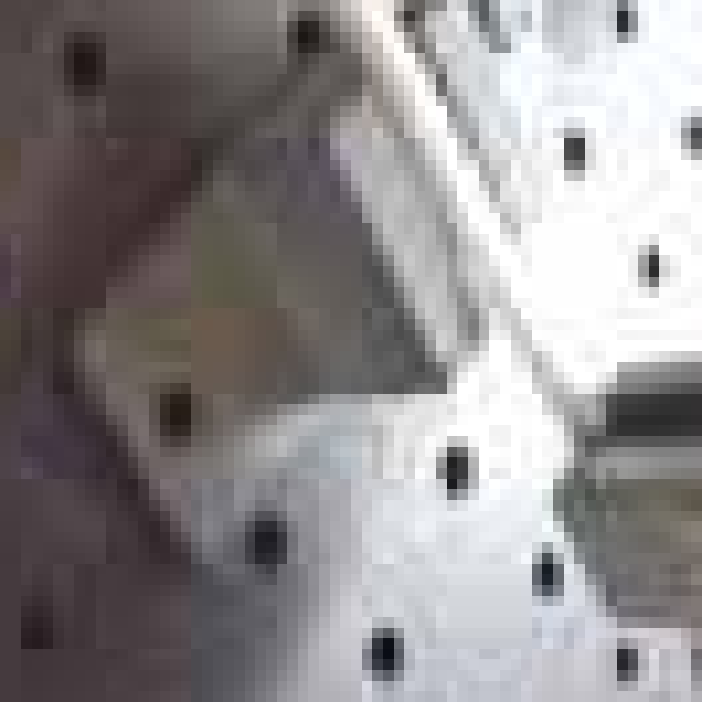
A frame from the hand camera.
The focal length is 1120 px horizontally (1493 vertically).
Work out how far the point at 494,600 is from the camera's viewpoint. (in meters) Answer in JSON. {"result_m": 0.180}
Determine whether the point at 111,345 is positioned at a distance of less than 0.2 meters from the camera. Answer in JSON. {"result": true}
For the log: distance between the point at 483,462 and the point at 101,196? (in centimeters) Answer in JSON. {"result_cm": 7.1}
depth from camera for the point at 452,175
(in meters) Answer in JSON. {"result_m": 0.128}
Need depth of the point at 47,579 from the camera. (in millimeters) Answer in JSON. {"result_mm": 138}
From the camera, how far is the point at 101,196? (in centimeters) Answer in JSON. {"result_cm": 14.3}
